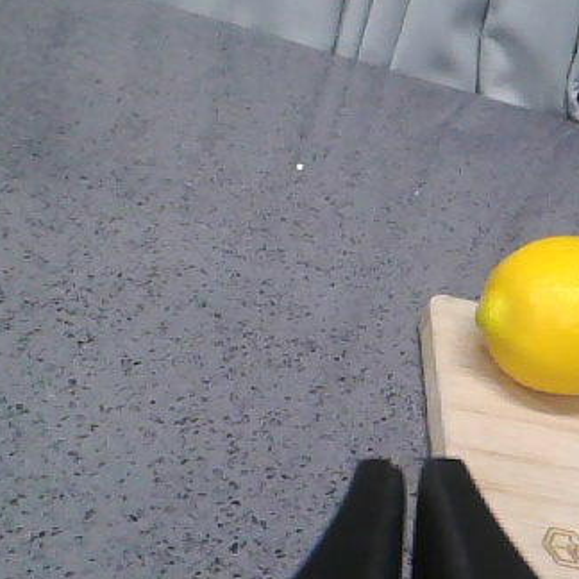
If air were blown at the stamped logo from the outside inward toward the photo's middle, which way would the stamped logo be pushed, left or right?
left
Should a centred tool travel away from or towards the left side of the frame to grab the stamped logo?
away from
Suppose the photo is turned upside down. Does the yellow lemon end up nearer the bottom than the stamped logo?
yes
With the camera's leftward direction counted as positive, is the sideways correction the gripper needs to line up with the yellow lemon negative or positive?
negative
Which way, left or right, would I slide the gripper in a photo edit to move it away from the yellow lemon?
left
